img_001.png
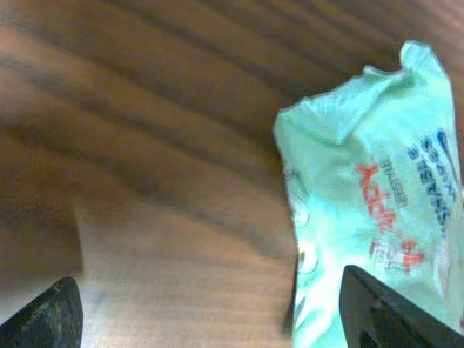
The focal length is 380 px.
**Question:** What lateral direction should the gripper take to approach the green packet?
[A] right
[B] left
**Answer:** [A]

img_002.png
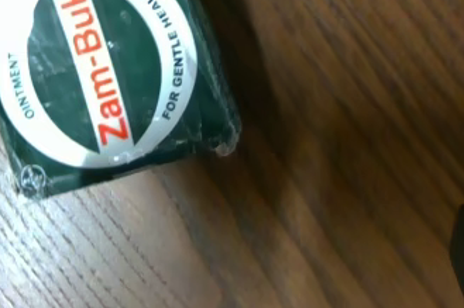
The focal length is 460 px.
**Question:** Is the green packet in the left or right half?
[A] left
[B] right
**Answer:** [A]

